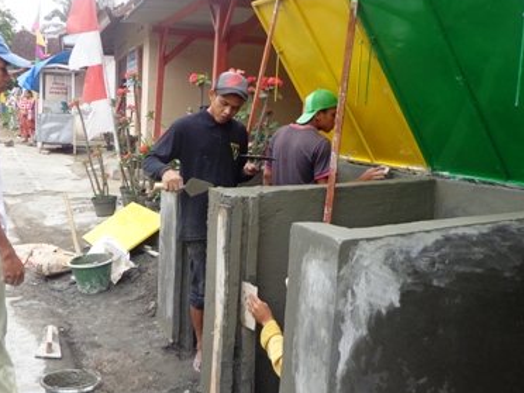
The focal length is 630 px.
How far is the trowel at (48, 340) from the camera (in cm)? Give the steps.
Opposite edges: (49, 324), (49, 358)
Physical size ≈ 23.6 cm
Apparent size = 358 - 324 = 34 px
Depth = focal length · physical size / apparent size = 630 · 23.6 / 34 = 437.3 cm
